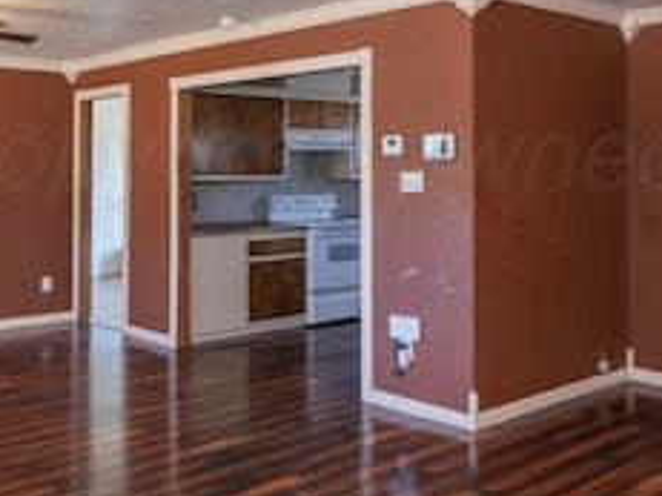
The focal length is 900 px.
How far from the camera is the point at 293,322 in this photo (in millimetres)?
7507

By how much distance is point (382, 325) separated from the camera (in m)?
5.12

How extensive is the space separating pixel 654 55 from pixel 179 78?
3276 millimetres

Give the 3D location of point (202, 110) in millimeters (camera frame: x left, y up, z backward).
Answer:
(1023, 1107, -7098)

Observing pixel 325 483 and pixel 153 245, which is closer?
pixel 325 483

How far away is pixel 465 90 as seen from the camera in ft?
14.8

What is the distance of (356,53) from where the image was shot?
5093mm

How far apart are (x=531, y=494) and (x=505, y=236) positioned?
4.78 feet

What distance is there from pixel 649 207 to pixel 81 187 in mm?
4655

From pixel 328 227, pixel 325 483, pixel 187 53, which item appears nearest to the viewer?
pixel 325 483

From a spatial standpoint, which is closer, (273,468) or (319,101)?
(273,468)

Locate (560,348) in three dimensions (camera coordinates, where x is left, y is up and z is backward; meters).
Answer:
(-1.29, -0.55, -5.14)

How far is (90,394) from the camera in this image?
5389mm

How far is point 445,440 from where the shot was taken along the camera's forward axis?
4.50 metres

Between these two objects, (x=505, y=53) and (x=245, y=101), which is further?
(x=245, y=101)

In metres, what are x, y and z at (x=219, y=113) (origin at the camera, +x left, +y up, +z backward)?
(0.90, 1.11, -7.23)

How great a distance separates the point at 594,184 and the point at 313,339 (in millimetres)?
2639

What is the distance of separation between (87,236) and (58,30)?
2272mm

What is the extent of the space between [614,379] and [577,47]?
2.00 meters

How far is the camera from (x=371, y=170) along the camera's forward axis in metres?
5.08

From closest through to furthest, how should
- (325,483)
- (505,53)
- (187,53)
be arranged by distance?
(325,483)
(505,53)
(187,53)

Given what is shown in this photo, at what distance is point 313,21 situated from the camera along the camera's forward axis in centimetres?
531

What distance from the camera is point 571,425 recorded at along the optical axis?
4.72 meters
